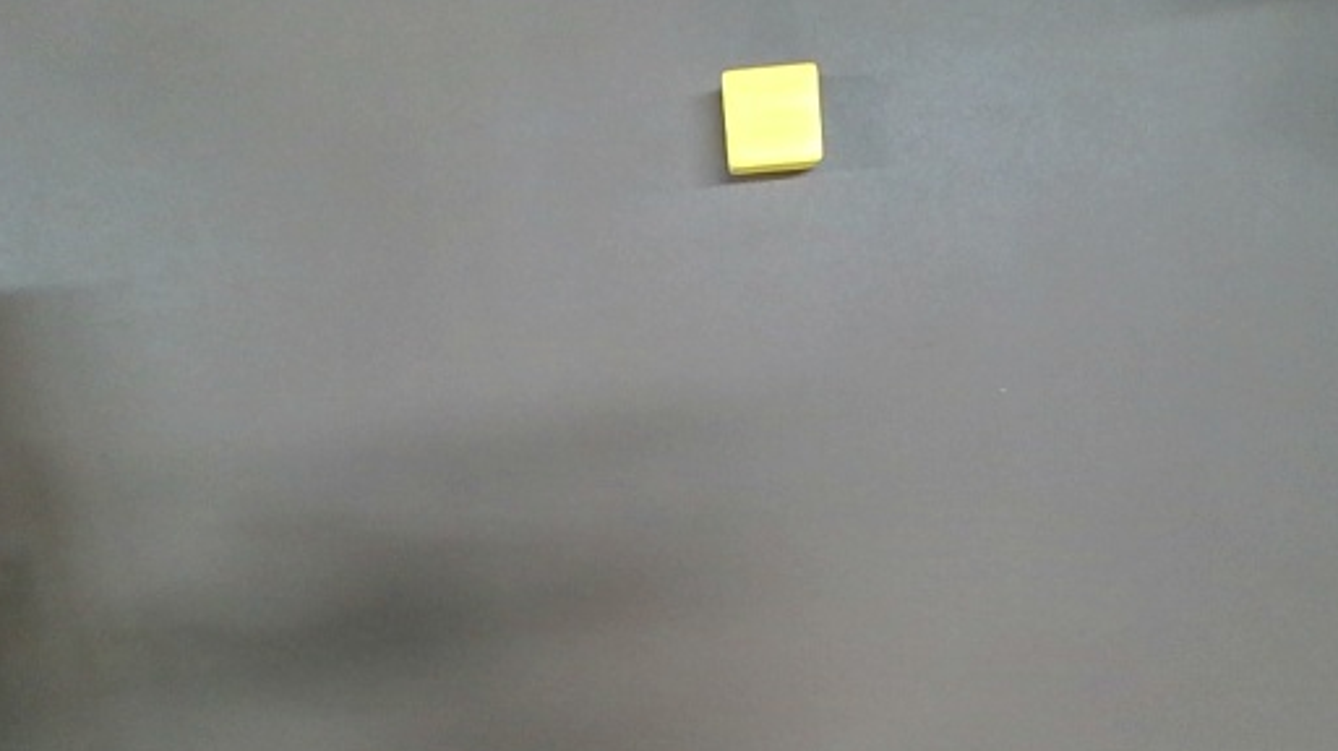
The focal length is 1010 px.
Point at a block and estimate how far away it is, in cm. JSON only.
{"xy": [770, 121], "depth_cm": 51.4}
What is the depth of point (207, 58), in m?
0.557
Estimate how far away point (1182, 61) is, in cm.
55.1
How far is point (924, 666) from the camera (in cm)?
62.8
